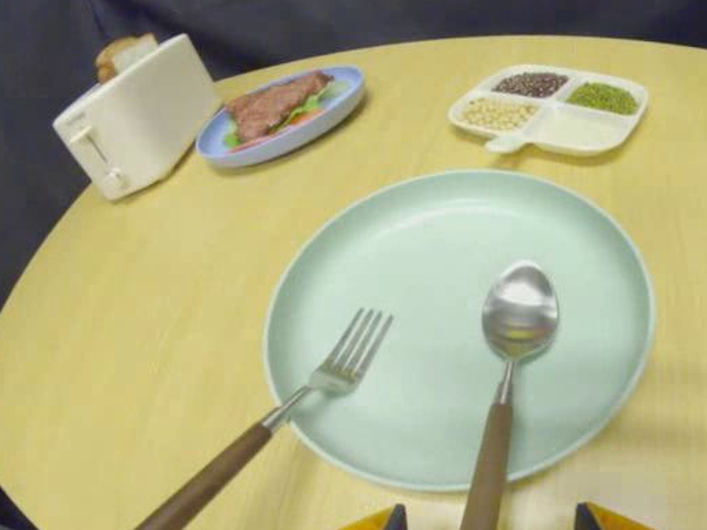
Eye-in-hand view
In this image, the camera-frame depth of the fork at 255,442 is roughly 175 mm.
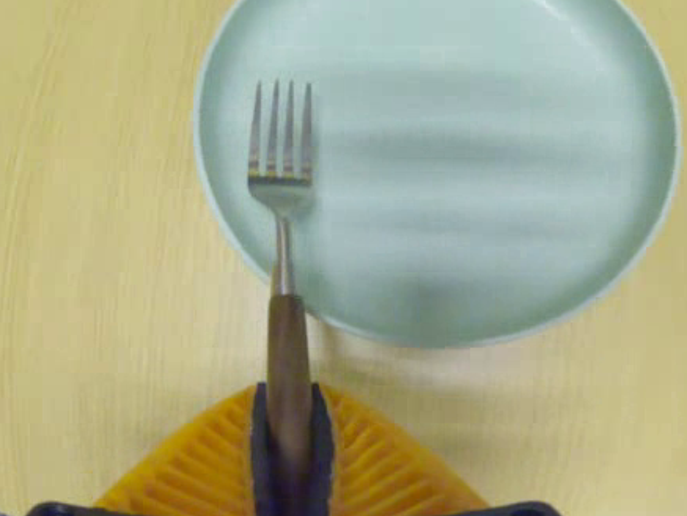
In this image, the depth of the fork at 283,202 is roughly 194 mm.
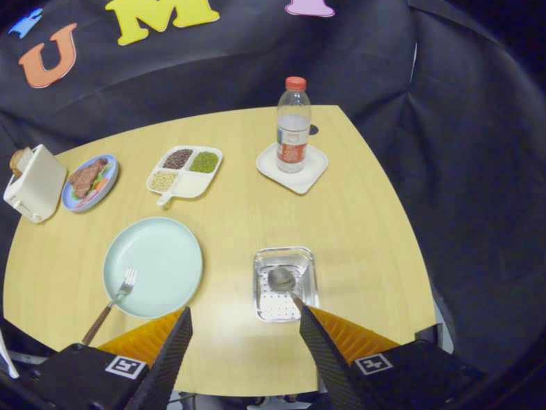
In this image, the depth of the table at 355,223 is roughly 412 mm.
